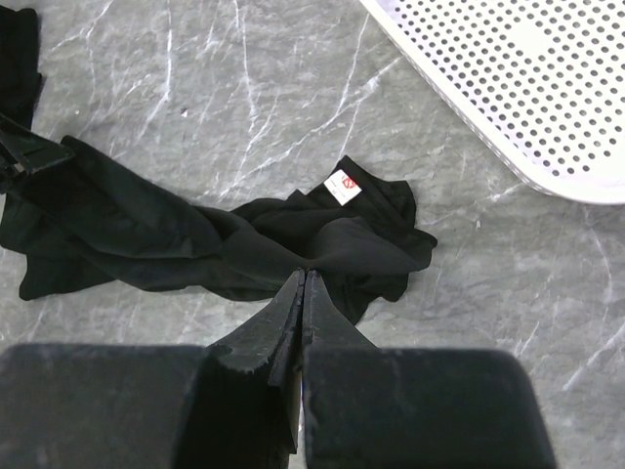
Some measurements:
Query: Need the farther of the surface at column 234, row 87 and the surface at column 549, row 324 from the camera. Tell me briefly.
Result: Probably the surface at column 234, row 87.
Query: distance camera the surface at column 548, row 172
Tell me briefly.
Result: That's 35.0 centimetres.
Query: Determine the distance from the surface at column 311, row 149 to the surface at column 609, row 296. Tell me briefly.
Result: Looks like 31.0 centimetres.
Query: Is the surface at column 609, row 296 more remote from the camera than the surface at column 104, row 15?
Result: Nope
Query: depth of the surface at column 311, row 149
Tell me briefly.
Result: Around 42.0 centimetres.
